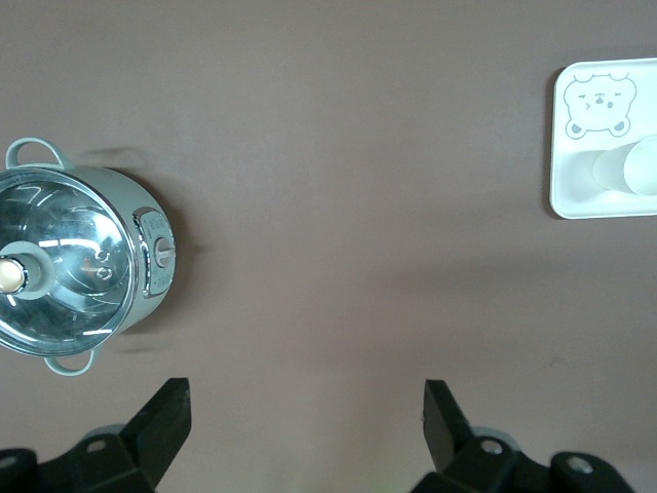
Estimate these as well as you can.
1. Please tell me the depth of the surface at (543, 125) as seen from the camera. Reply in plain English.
The z-distance from the camera to the surface at (543, 125) is 579 millimetres.
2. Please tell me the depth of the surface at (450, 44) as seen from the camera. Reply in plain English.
The z-distance from the camera to the surface at (450, 44) is 564 millimetres.
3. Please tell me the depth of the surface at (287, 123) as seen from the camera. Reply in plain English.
The z-distance from the camera to the surface at (287, 123) is 586 millimetres.
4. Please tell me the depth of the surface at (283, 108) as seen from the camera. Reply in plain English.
The z-distance from the camera to the surface at (283, 108) is 582 millimetres.
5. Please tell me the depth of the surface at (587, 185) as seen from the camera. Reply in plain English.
The z-distance from the camera to the surface at (587, 185) is 590 millimetres.
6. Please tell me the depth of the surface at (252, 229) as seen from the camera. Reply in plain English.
The z-distance from the camera to the surface at (252, 229) is 613 millimetres.
